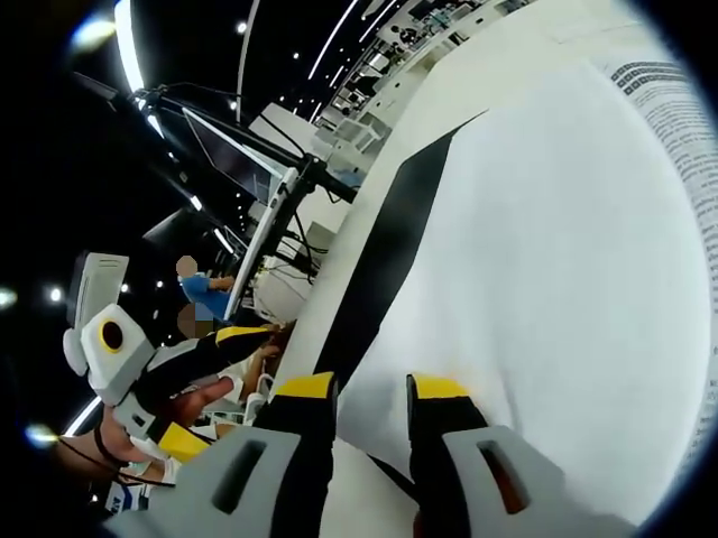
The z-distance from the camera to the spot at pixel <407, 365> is 13 centimeters.
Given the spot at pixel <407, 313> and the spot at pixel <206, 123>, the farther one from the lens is the spot at pixel <206, 123>.
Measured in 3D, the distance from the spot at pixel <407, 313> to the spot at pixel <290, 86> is 572 centimeters.
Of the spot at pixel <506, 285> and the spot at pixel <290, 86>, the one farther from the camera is the spot at pixel <290, 86>.
